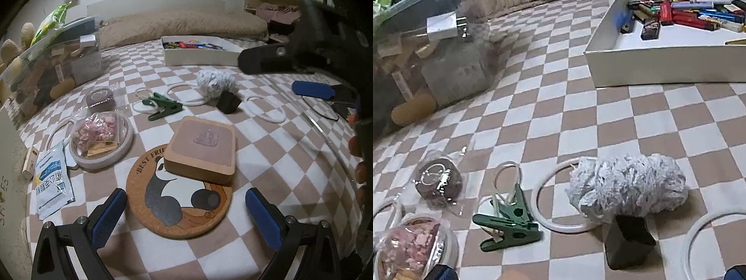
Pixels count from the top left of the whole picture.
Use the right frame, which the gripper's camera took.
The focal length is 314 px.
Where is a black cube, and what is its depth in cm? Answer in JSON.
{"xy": [630, 245], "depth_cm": 18.8}
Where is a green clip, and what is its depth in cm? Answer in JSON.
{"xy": [509, 229], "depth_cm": 22.9}
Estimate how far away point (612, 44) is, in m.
0.445
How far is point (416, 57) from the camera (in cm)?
40.5
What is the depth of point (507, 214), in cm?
25.1
